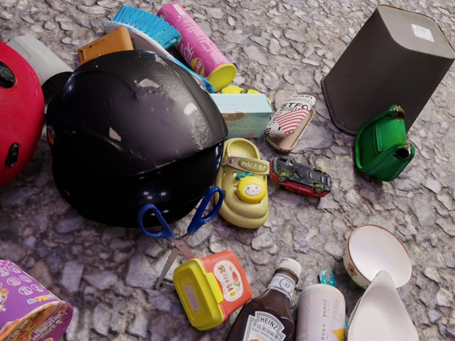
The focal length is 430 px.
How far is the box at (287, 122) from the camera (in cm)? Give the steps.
Opposite edges: (310, 93), (275, 148)
True size: about 13.3 cm
Apparent size = sqrt((310 - 275)^2 + (148 - 93)^2) = 65 px
Depth = focal length * true size / apparent size = 430 * 13.3 / 65 = 88.0 cm
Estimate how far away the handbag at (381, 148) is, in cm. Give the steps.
Opposite edges: (391, 105), (391, 181)
True size: about 15.2 cm
Apparent size = 181 - 105 = 76 px
Depth = focal length * true size / apparent size = 430 * 15.2 / 76 = 86.0 cm
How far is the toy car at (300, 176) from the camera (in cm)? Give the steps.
Opposite edges: (269, 166), (331, 188)
True size: about 11.9 cm
Apparent size = sqrt((331 - 269)^2 + (188 - 166)^2) = 66 px
Depth = focal length * true size / apparent size = 430 * 11.9 / 66 = 77.5 cm
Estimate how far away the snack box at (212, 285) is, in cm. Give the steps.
Opposite edges: (192, 258), (220, 324)
True size: about 9.9 cm
Apparent size = sqrt((220 - 192)^2 + (324 - 258)^2) = 72 px
Depth = focal length * true size / apparent size = 430 * 9.9 / 72 = 59.1 cm
